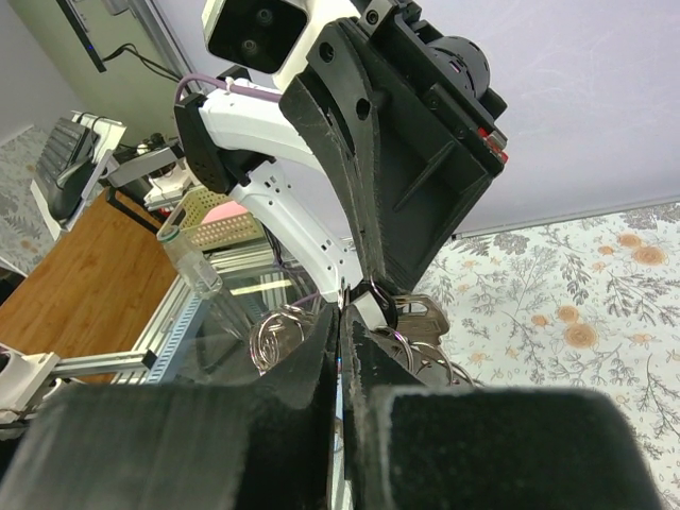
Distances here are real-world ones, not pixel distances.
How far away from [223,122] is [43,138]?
7.442ft

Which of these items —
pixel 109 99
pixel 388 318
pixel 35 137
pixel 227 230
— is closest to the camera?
pixel 388 318

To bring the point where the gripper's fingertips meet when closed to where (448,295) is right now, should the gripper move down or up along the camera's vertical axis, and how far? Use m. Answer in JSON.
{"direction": "down", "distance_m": 0.041}

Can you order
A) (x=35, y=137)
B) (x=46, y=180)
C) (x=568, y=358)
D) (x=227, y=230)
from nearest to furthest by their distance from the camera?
(x=568, y=358) < (x=46, y=180) < (x=227, y=230) < (x=35, y=137)

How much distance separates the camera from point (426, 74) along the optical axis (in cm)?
18.9

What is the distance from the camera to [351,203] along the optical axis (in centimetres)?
17.6

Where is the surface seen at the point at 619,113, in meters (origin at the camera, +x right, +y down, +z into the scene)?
(0.440, -0.234, 0.655)

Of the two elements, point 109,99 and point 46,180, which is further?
point 109,99

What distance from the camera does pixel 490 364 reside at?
22.24 inches

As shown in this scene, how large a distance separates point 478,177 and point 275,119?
247 millimetres

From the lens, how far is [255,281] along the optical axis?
3.103ft

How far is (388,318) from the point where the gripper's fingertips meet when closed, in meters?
0.017

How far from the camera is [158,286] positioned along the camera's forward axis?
7.532ft

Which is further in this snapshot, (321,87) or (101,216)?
(101,216)

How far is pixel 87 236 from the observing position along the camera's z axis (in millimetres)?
2056

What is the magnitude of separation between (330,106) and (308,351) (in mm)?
131

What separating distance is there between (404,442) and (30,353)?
6.729ft

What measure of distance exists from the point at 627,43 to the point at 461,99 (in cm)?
58.6

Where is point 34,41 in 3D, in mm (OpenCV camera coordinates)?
(-1647, -1161, 2193)

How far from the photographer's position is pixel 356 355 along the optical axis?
0.317ft

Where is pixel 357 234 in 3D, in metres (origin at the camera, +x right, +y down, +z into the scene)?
(0.006, -0.010, 0.168)

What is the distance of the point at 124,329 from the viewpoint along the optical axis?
201.3cm

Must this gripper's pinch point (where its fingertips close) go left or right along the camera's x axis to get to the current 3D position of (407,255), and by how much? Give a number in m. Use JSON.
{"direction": "right", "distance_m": 0.025}

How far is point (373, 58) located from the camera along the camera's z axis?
0.597 ft

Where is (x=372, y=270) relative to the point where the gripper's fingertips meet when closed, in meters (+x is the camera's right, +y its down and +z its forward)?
(0.011, -0.015, 0.006)

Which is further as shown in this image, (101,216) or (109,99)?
(109,99)

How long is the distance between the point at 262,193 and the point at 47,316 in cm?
172.4
